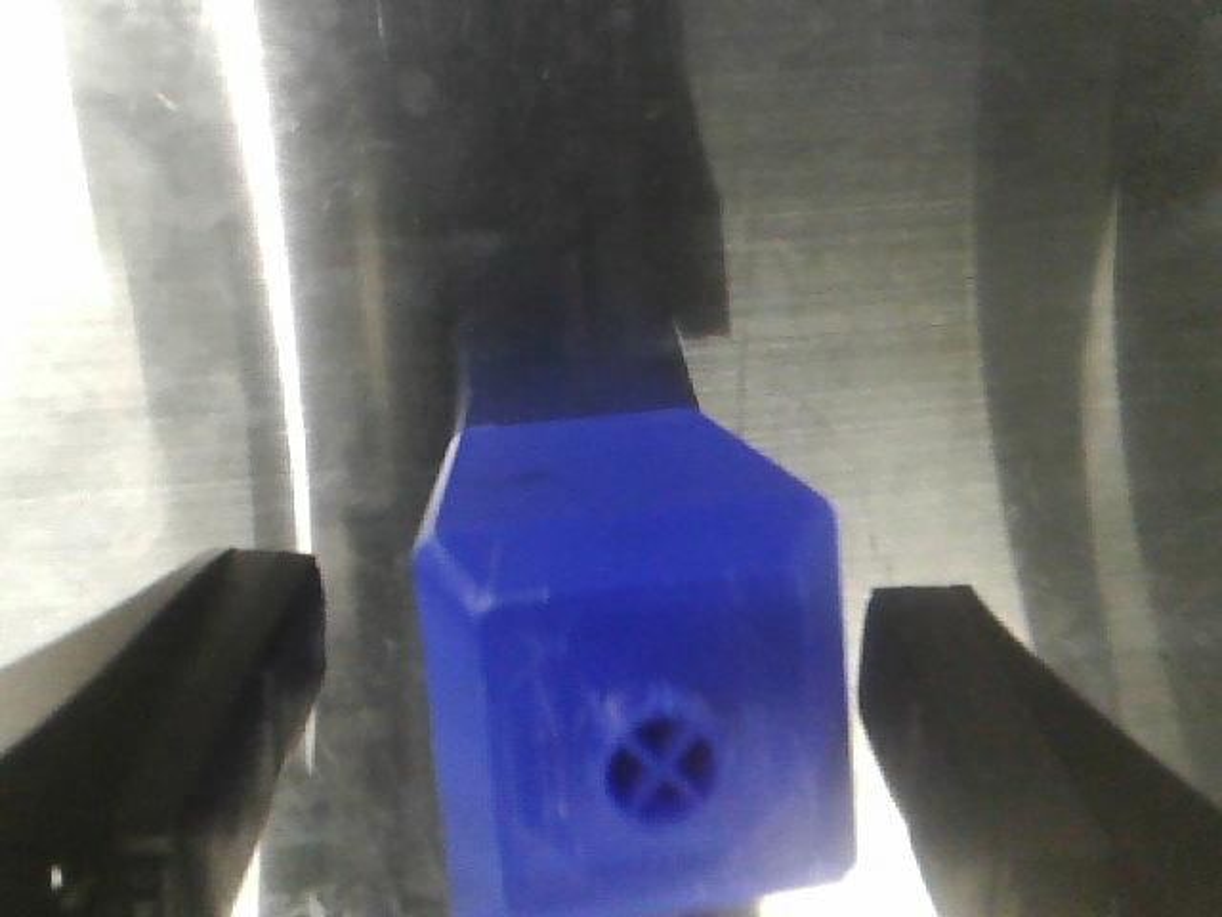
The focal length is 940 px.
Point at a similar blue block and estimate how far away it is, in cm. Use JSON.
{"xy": [631, 583], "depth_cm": 8.8}
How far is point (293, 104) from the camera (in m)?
0.15
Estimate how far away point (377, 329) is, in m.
0.15
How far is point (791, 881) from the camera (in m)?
0.10
